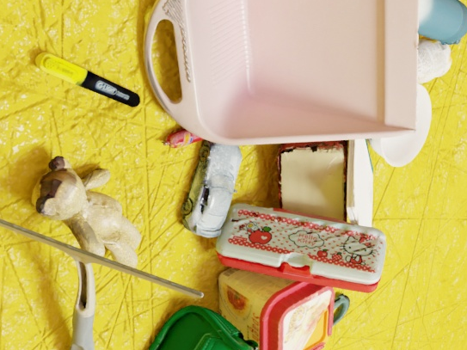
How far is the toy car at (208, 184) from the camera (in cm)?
92.4
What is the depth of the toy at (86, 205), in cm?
80.2
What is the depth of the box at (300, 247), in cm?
94.9
